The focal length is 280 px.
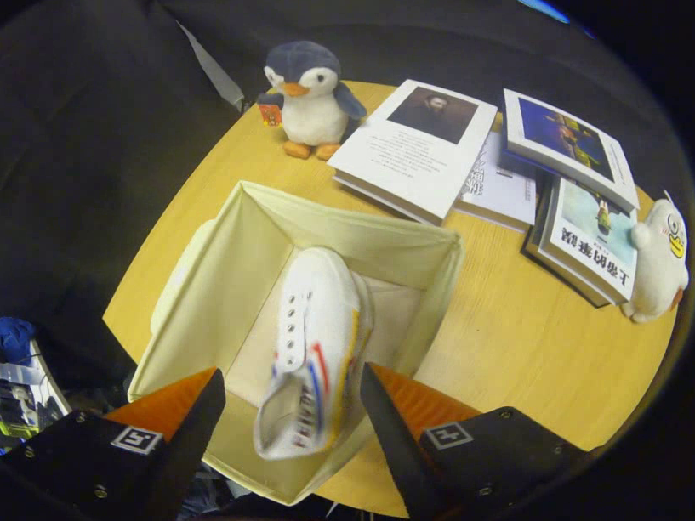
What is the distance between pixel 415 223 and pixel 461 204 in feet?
0.717

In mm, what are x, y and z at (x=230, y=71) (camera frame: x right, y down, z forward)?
(-378, -805, 733)

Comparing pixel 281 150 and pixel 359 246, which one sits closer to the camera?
pixel 359 246

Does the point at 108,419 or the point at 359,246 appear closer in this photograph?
the point at 108,419

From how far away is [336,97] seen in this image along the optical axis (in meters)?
0.344

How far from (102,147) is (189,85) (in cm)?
41.0

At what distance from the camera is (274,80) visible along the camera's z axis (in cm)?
30.3

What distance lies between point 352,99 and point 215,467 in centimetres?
51.9

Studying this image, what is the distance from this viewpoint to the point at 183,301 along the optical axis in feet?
0.700

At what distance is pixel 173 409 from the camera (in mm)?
83

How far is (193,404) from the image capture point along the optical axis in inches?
3.61

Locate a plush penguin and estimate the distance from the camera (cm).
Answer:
(310,102), 34.2 cm

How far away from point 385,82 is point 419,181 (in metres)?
0.453

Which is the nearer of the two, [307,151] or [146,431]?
[146,431]

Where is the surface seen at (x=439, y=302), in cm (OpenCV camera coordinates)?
(6.1, 3.1, 17.4)

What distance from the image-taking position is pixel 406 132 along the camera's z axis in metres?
0.364

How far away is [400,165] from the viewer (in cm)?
34.1

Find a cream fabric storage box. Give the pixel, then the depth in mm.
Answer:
[216, 284], 247 mm

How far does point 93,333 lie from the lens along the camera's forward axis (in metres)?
0.704

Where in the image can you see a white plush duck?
(658,259)
